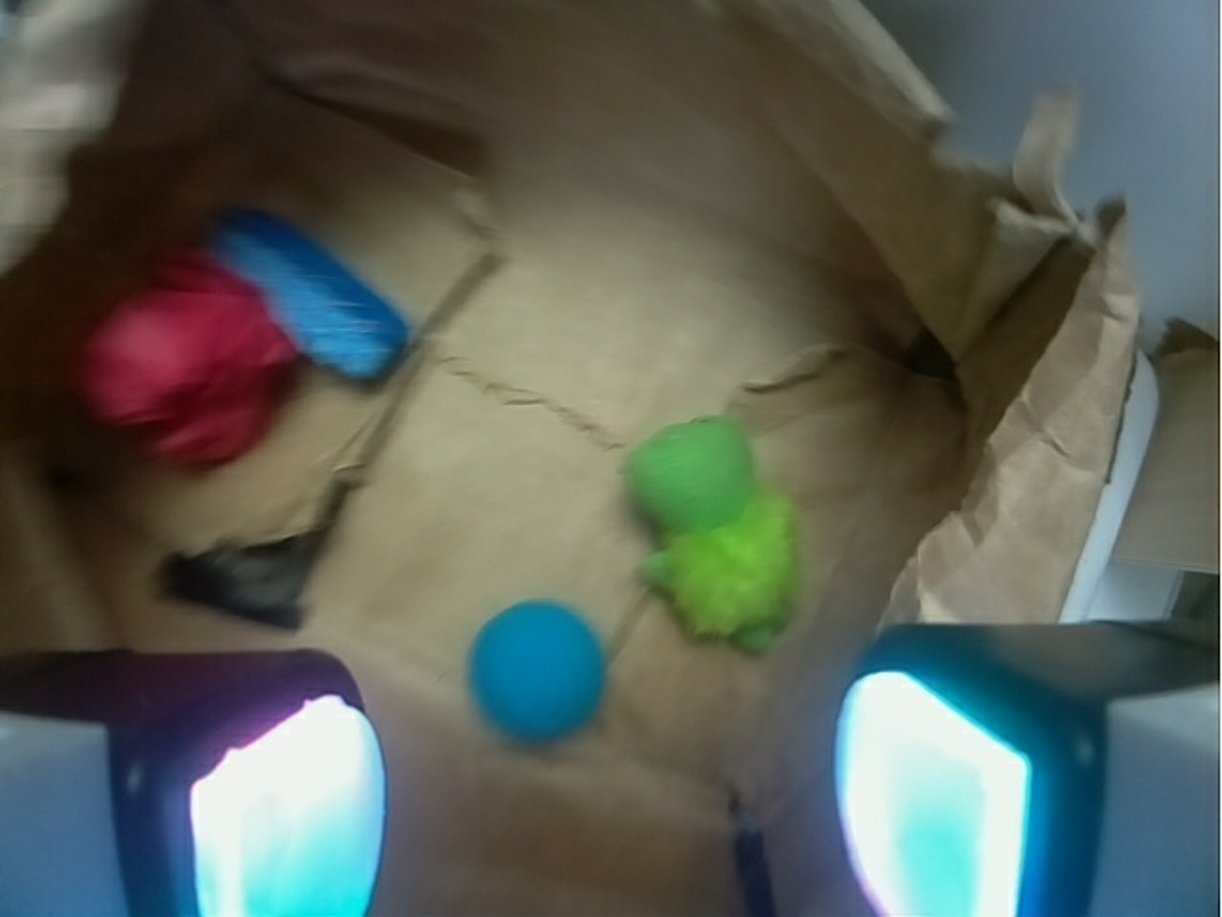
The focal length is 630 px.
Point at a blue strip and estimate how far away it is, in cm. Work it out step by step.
Location: (308, 314)
Edges: (222, 223), (389, 365)
Size in the image = sqrt((389 - 222)^2 + (365 - 223)^2) = 219 px
Real size: about 6.8 cm
Distance = focal length * real size / size in the image = 630 * 6.8 / 219 = 19.6 cm
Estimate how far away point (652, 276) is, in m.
0.212
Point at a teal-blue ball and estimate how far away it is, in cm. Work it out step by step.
Location: (541, 669)
Edges: (537, 600), (537, 742)
Size in the image = 742 - 600 = 142 px
Real size: about 4.0 cm
Distance = focal length * real size / size in the image = 630 * 4.0 / 142 = 17.7 cm
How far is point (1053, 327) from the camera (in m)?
0.101
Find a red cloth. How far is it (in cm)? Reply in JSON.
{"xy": [182, 365], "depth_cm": 16.1}
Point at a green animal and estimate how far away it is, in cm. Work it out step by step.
Location: (711, 528)
Edges: (663, 549), (796, 522)
Size in the image = sqrt((796 - 663)^2 + (549 - 522)^2) = 136 px
Real size: about 3.9 cm
Distance = focal length * real size / size in the image = 630 * 3.9 / 136 = 18.1 cm
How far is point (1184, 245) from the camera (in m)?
0.167
